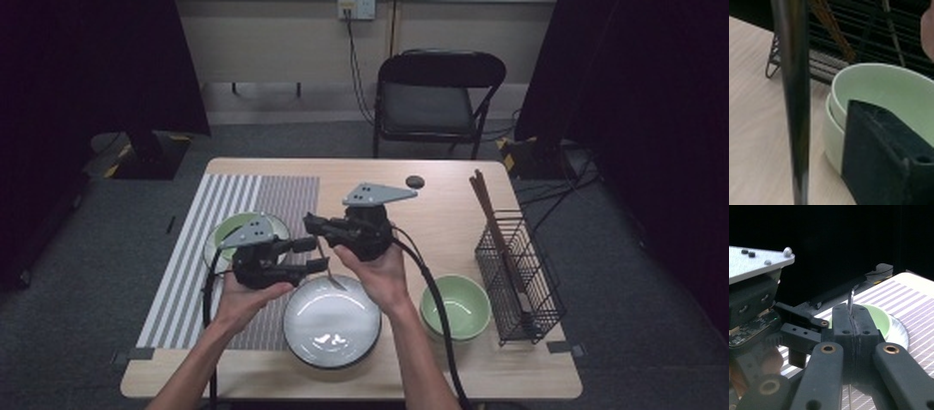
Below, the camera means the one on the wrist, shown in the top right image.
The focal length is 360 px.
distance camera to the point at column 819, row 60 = 53.6 cm
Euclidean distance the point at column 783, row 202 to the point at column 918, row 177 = 25.5 cm
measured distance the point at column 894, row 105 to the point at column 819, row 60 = 17.2 cm
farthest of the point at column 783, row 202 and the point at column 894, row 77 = the point at column 894, row 77
